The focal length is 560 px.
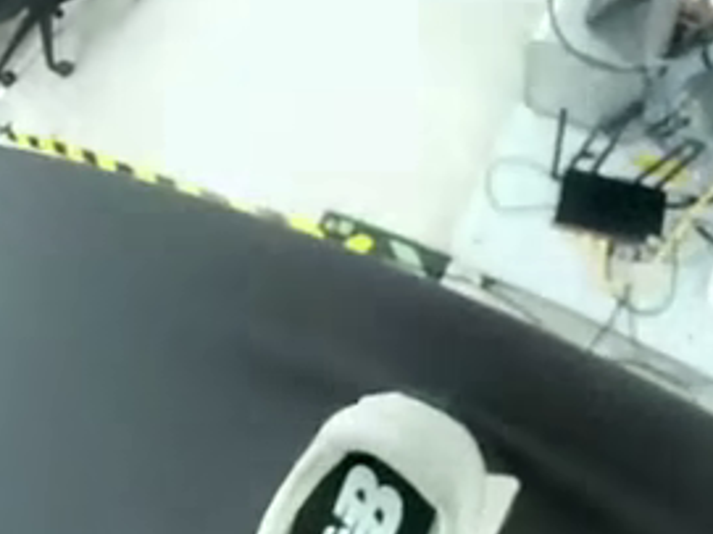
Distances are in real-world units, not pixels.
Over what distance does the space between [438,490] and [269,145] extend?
47.53 inches

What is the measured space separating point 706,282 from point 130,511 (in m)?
0.94

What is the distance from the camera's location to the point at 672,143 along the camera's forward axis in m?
0.91

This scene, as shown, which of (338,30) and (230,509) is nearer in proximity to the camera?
(230,509)

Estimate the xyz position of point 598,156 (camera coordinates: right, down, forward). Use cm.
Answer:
(43.8, -22.4, 95.9)

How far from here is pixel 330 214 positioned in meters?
1.20

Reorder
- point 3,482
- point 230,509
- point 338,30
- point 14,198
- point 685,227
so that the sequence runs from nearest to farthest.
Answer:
point 230,509
point 3,482
point 14,198
point 685,227
point 338,30

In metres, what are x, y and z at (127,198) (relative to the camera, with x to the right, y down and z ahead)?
(-0.168, -0.057, 0.386)

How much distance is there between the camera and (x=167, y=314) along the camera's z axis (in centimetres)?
34.2

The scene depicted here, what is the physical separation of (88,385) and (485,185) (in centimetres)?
83.6

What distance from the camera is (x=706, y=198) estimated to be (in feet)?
2.75

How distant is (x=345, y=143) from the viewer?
1249 millimetres

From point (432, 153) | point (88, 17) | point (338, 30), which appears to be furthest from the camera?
point (88, 17)

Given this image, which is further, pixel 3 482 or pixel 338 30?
pixel 338 30

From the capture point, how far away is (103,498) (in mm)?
315

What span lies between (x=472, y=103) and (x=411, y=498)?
1.11 meters

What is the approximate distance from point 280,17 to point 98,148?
62.4 cm

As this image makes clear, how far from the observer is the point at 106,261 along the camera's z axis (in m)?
0.37

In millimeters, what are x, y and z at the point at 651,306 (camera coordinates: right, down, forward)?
(507, 50, 868)

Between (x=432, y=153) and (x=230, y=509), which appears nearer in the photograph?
(x=230, y=509)

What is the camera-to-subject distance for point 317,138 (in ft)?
4.18

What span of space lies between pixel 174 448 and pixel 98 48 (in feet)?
5.90

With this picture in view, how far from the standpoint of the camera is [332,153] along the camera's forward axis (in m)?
1.25
